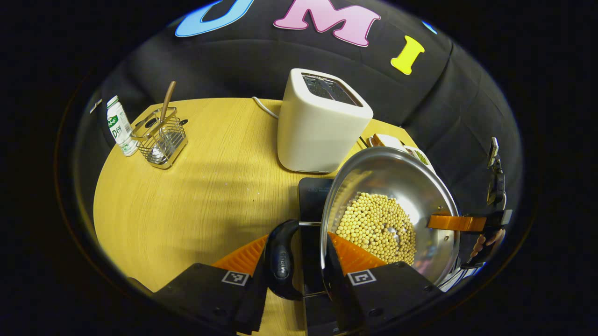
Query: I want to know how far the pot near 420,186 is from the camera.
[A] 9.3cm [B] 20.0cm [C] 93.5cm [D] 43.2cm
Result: B
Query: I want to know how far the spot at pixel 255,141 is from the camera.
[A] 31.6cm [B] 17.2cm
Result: A
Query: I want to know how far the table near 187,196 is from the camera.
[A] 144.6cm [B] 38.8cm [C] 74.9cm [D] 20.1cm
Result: D
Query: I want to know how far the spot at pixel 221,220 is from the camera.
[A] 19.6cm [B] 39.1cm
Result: A
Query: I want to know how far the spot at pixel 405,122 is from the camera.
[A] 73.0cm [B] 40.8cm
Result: A
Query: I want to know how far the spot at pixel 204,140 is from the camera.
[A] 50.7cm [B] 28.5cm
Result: B
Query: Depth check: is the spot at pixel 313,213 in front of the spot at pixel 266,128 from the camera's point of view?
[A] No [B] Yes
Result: B
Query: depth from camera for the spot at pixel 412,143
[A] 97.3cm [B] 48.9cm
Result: B
